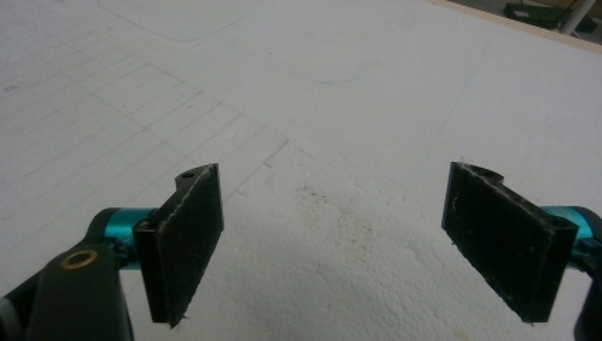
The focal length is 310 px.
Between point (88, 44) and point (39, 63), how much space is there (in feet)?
0.126

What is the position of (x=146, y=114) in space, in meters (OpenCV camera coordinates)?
(-0.101, -0.037, 0.203)

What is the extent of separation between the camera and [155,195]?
0.164m

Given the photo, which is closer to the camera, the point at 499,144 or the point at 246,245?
the point at 246,245

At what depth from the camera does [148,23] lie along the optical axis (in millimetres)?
279

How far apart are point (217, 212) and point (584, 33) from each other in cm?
230.6

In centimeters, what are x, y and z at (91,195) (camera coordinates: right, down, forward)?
(-11.0, 1.3, 16.2)

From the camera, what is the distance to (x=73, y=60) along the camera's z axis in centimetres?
23.8

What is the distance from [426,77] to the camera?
243 millimetres

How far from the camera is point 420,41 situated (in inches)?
10.95

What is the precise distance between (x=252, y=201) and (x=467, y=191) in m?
0.106

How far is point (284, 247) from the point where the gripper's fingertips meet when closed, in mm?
50

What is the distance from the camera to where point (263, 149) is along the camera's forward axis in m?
0.187

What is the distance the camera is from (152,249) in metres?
0.064

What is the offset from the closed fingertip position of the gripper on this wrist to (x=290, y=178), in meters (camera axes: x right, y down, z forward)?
(-0.015, -0.002, 0.062)

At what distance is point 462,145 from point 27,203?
0.816ft

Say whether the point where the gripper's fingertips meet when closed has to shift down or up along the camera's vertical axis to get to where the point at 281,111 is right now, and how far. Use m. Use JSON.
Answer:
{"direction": "up", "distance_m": 0.046}

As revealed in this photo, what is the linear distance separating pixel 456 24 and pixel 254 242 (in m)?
0.293

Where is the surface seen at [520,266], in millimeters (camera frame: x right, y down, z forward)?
(50, 22, 70)

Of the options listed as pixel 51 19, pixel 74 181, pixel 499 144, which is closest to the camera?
pixel 74 181

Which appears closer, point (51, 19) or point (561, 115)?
point (561, 115)

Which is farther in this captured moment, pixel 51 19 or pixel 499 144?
pixel 51 19

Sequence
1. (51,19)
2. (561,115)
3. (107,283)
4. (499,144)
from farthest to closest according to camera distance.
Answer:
(51,19) → (561,115) → (499,144) → (107,283)

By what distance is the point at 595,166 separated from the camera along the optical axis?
0.190 metres

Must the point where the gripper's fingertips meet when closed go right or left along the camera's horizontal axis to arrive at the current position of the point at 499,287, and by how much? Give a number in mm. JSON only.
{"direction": "right", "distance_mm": 41}

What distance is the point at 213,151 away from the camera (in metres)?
0.185

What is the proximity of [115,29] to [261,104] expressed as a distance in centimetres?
16.8
